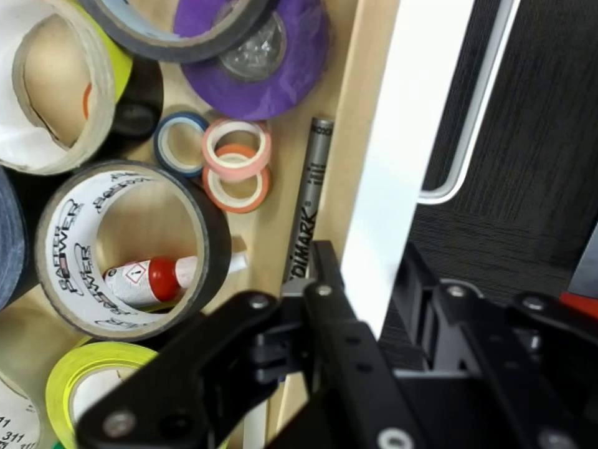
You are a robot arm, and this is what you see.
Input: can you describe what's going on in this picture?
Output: an open drawer with a light wooden inside holds lots of tape rolls in different colours, plus a grey marker and a little bottle. a black gripper reaches in from the bottom of the view, over the drawer's white front edge. past the drawer there's a dark surface.
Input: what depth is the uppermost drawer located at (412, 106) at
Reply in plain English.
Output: It's roughly 13.9 centimeters from the lens.
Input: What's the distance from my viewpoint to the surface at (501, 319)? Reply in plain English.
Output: About 11.2 centimeters.
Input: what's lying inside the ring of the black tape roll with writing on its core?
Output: a small white bottle with a red top is lying inside it.
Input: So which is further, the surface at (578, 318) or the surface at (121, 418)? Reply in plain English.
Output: My answer is the surface at (578, 318).
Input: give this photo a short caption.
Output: a black gripper hovering over the edge of a drawer full of colourful tape rolls.
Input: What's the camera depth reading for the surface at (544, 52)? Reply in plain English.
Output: Approximately 85.0 centimeters.
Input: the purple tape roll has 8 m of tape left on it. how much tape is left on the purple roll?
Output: there's 8 m left on it.
